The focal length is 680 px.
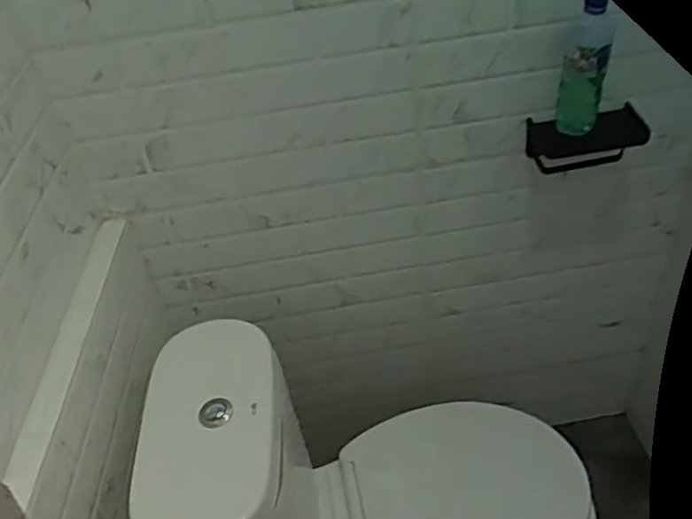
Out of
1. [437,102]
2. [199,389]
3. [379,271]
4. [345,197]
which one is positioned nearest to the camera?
[199,389]

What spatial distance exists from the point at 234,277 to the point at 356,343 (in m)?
0.30

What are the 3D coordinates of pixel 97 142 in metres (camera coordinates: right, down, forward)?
(-0.381, -0.180, 1.041)

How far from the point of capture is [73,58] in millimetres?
957

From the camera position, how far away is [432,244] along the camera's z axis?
1.25m

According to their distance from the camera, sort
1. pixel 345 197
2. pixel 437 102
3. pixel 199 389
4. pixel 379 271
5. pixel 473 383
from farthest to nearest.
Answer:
pixel 473 383, pixel 379 271, pixel 345 197, pixel 437 102, pixel 199 389

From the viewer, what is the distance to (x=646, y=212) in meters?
1.24

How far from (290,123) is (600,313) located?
0.78 meters

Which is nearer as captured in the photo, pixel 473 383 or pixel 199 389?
pixel 199 389

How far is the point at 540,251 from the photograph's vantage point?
4.219 ft

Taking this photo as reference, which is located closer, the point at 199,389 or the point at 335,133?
the point at 199,389

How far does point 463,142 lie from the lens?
1112 mm

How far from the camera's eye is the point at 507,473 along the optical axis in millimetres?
1218

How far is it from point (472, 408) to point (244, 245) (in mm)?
519

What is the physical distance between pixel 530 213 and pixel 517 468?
1.514ft

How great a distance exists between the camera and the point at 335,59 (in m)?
1.00

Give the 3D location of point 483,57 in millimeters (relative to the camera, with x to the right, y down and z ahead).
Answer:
(205, -302, 1012)

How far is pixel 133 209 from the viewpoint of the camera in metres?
1.12

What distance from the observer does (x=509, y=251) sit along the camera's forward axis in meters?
1.28

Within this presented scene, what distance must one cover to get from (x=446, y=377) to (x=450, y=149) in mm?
571

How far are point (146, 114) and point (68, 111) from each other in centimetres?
11.1

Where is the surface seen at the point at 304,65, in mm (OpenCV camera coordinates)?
(-62, -289, 1007)
